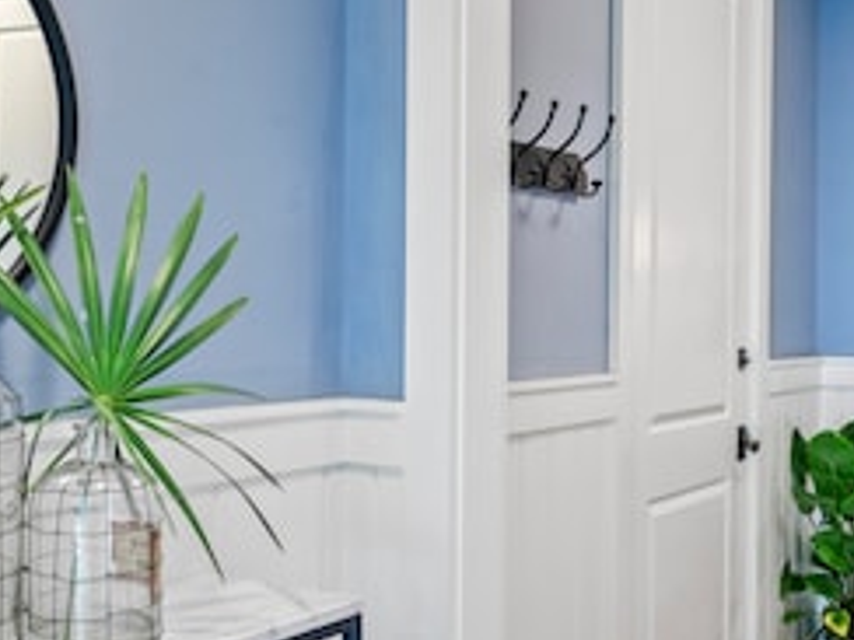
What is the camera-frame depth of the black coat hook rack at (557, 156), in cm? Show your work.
Edge pixels: (560, 98), (560, 198)
Physical size across the line of sight ≈ 19.9 cm
Apparent size = 198 - 98 = 100 px
Focal length ≈ 1160 px
Distance from the camera = focal length × physical size / apparent size = 1160 × 19.9 / 100 = 230.8 cm
